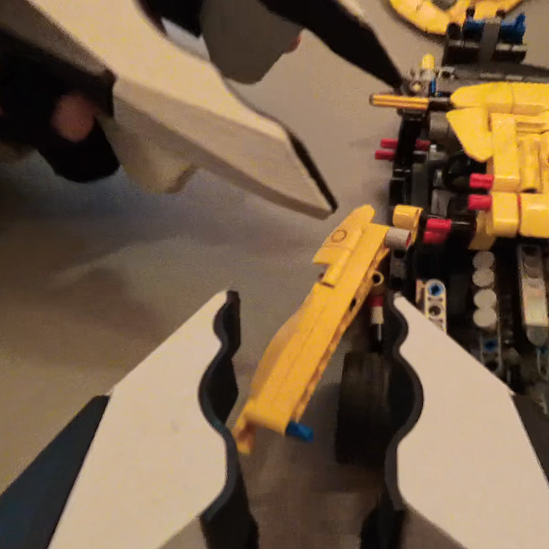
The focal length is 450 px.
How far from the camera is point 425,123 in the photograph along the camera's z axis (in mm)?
213

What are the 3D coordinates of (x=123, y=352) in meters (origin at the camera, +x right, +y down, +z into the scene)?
(-0.071, 0.040, 0.222)

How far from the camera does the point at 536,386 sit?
6.01 inches

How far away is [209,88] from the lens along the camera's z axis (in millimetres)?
131

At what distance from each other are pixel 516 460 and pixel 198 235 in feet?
0.656

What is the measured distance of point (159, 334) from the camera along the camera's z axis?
0.223m

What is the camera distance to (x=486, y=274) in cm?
16.2

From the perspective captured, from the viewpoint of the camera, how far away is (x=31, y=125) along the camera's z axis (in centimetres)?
16.3

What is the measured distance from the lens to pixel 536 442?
2.90 inches

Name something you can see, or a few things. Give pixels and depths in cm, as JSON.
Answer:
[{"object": "yellow panel", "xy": [303, 343], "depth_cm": 15.0}, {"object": "black wheel", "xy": [362, 396], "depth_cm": 15.5}]

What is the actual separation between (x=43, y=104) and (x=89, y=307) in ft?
0.352

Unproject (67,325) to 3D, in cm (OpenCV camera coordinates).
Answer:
(-10.0, 2.8, 23.3)

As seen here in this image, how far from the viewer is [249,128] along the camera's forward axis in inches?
5.15
